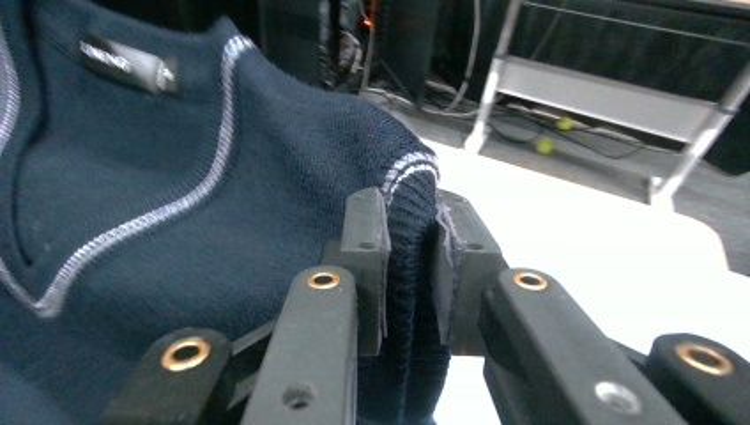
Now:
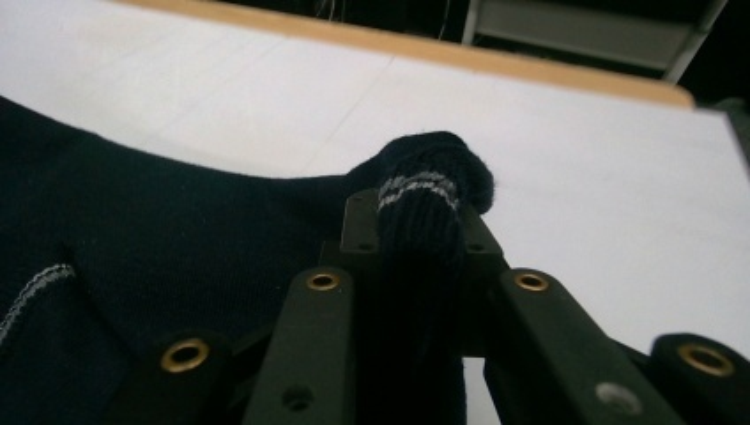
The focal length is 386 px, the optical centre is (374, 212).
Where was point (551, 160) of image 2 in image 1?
hidden
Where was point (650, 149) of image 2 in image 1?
[672, 321]
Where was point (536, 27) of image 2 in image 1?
[557, 91]
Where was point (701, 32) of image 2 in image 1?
[724, 112]
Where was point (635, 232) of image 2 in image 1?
out of view
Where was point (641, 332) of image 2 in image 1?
out of view
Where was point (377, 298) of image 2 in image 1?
moved
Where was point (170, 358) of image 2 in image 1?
on the gripper
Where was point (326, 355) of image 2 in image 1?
on the gripper
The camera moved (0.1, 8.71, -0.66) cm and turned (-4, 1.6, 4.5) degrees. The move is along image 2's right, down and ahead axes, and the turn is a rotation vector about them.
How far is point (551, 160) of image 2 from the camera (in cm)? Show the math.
Match in image 1: hidden, so can't triangulate
Depth: about 27.1 cm
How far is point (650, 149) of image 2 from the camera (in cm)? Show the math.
Match in image 1: (672, 321)
Lens distortion: small
Without the rotation = (672, 321) rotated by (4, -1.6, -4.5) degrees = (657, 268)
Parallax in y = 268 - 149 = 119 px
Pixels from centre = 268 - 212 = 56 px
Depth = (focal length * move down - pixels from centre * move ahead) / parallax = (386 * 8.71 - 56 * (-0.66)) / 119 = (3362.06 - (-36.96)) / 119 = 3399.02 / 119 = 28.6 cm
